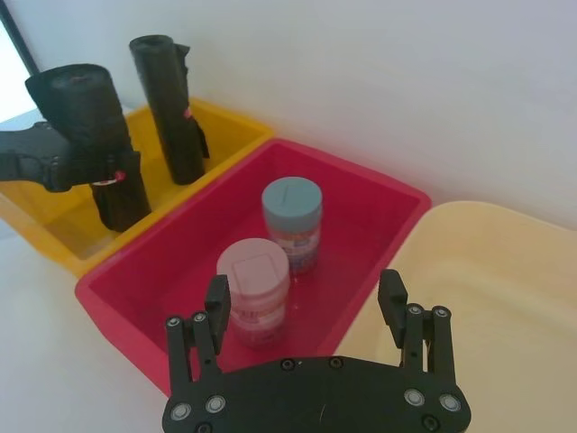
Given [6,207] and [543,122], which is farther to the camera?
[6,207]

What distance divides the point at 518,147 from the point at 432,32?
0.11 metres

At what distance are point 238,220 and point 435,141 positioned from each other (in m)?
0.20

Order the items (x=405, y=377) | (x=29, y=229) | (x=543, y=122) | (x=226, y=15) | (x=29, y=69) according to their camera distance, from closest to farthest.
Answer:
(x=405, y=377) < (x=543, y=122) < (x=29, y=229) < (x=226, y=15) < (x=29, y=69)

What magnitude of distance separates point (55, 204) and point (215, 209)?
192mm

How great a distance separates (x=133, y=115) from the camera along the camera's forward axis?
0.43 metres

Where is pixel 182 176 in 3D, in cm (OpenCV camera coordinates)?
(-12.8, -4.8, 42.2)

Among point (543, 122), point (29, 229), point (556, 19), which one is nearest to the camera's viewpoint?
point (556, 19)

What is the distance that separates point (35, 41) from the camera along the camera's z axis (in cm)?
66.9

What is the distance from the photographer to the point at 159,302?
316 millimetres

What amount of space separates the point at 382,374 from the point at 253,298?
0.13 m

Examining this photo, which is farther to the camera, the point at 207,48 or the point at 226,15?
the point at 207,48

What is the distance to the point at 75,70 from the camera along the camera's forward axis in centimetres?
27.5

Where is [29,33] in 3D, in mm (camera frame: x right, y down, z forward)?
(-496, -347, 668)

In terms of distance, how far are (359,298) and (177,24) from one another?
37.4 cm

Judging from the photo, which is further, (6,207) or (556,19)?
(6,207)

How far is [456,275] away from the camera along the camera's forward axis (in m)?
0.32

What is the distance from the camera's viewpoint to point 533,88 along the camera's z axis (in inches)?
9.62

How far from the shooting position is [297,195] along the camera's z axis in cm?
28.9

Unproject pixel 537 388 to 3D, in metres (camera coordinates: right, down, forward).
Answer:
(0.181, 0.126, 0.256)

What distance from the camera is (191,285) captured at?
0.33 meters

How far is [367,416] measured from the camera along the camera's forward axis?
0.339 feet

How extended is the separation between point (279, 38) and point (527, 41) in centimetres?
21.1
